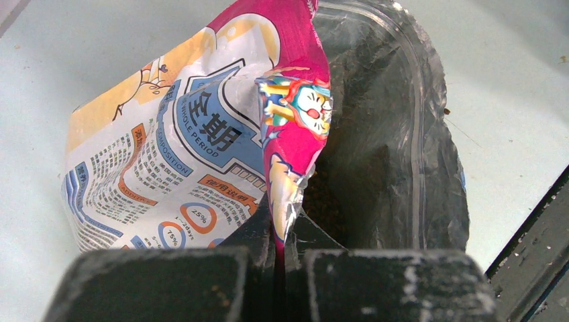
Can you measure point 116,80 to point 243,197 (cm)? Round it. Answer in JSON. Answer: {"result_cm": 33}
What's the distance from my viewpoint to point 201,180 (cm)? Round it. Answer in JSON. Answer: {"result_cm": 16}
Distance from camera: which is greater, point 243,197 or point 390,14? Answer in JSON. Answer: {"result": "point 390,14"}
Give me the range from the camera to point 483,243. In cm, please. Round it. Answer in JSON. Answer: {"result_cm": 35}
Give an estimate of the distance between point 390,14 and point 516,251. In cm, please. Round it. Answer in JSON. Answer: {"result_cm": 34}
